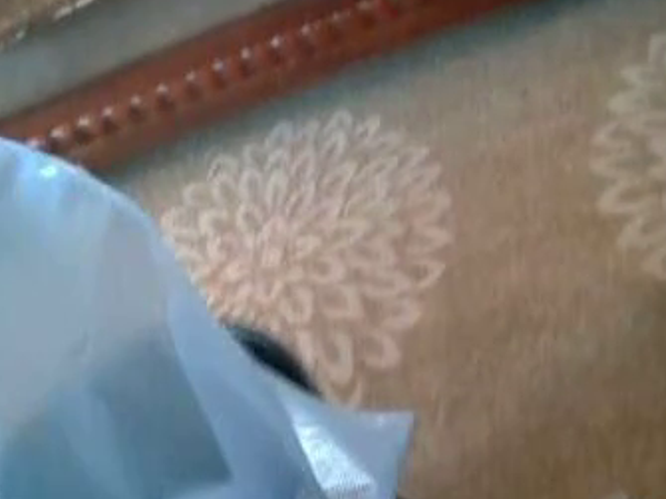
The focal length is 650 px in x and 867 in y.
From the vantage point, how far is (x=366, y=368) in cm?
65.0

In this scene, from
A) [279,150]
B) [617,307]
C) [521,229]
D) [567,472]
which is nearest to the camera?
[567,472]

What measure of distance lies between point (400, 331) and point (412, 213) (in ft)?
0.447

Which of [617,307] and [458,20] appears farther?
[458,20]

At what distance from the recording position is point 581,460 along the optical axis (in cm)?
52.5

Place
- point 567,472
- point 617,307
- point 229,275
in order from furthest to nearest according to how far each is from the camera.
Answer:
point 229,275 > point 617,307 > point 567,472

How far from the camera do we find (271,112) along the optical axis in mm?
991

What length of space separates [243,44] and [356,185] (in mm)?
194

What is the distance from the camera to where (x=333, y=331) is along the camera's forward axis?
0.693m

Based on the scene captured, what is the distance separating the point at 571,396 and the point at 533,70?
393mm

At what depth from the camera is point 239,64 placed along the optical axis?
2.744 feet

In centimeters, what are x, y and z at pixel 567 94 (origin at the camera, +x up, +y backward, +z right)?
(14.1, -79.7, 28.8)

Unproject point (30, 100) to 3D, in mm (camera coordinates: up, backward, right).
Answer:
(147, -870, -399)

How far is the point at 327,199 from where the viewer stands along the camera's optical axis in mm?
827

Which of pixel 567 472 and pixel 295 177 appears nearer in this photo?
pixel 567 472

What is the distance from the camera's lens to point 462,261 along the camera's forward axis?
693mm

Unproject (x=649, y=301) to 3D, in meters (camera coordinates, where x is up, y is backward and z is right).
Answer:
(-0.036, -0.592, 0.293)

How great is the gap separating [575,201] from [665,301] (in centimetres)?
13.5

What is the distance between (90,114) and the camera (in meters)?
0.868

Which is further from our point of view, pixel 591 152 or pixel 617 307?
pixel 591 152

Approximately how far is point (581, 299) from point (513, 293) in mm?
65

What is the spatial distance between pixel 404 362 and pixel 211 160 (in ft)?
1.481

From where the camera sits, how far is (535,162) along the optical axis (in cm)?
74.4
